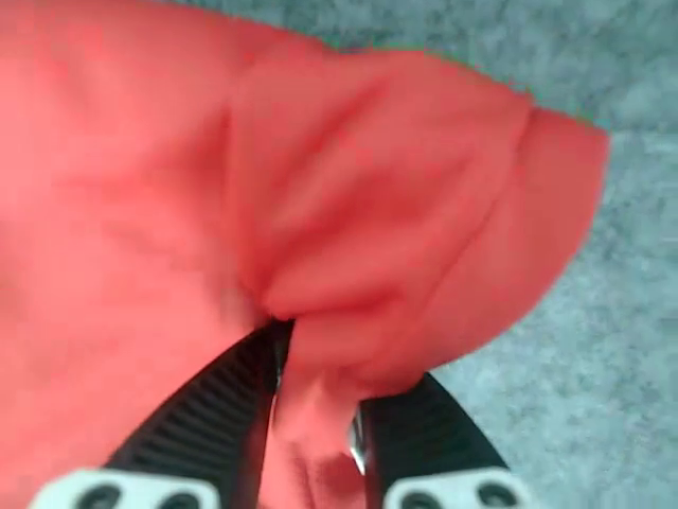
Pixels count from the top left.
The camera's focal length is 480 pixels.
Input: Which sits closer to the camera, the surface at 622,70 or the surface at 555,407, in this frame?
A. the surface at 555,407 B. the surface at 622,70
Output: B
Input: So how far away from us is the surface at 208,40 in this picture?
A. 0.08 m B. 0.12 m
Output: A
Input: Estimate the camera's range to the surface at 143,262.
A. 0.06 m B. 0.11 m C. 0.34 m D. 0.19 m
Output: B
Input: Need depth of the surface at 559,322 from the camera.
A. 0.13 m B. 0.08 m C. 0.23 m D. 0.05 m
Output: A
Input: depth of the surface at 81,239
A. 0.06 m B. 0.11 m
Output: B
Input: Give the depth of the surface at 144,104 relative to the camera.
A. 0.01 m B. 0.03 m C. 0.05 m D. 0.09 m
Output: D
